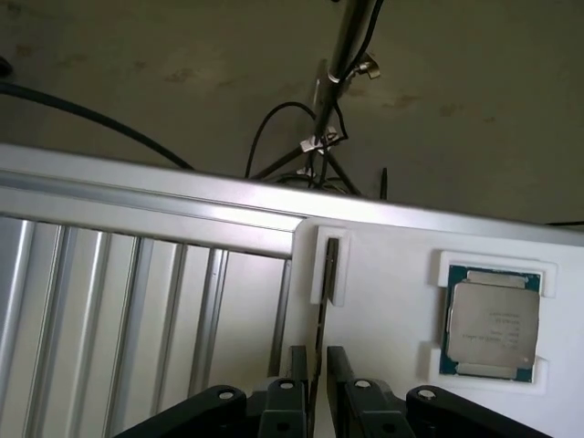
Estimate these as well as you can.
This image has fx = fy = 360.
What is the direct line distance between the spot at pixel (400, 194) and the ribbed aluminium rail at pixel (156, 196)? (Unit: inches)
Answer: ~37.3 inches
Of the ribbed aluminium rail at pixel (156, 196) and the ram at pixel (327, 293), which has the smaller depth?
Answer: the ram
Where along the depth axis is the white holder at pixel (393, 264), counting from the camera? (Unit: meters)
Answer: ~0.184 meters
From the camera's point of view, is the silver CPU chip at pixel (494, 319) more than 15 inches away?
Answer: no
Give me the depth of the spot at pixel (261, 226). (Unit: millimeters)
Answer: ~191 millimeters
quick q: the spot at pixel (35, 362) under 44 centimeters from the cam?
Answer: yes
